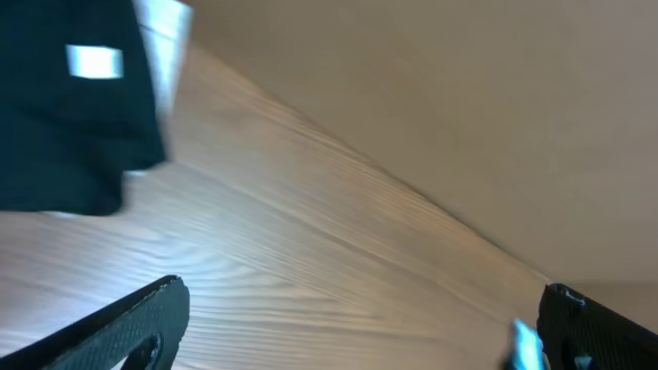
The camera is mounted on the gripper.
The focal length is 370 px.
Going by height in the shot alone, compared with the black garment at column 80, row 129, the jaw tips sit lower.
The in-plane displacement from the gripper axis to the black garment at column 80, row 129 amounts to 255 millimetres left and 42 millimetres down.
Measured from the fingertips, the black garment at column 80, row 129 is 350 millimetres away.
